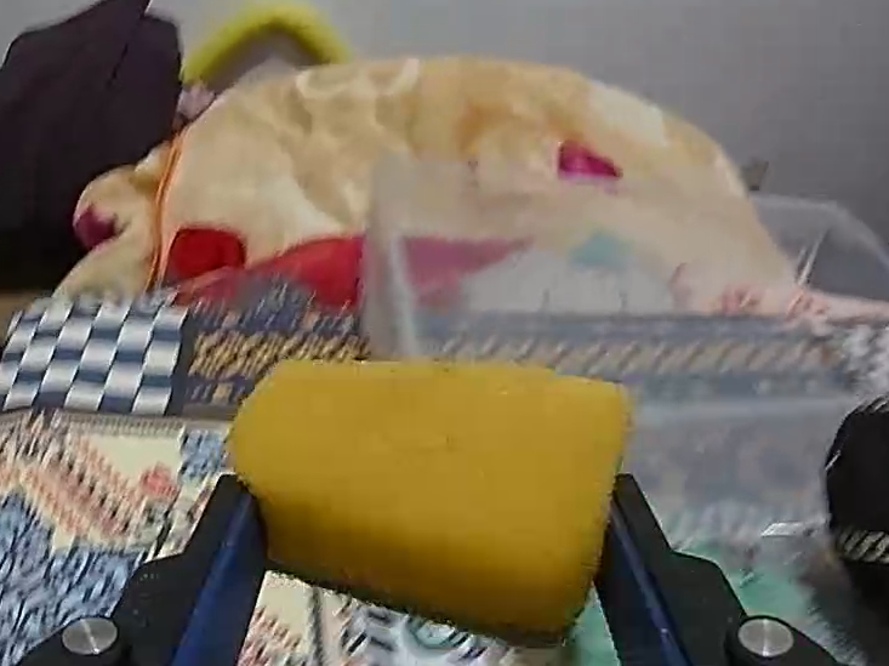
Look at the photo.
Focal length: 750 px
Quick check: the yellow sponge at <452, 493> wider than 74 millimetres? (yes/no)
no
How long is the yellow sponge at <452, 493>? No need to be exact.
approximately 59 millimetres
Depth to the dark garment at <81, 92>, please. No need to be exact.
approximately 776 millimetres
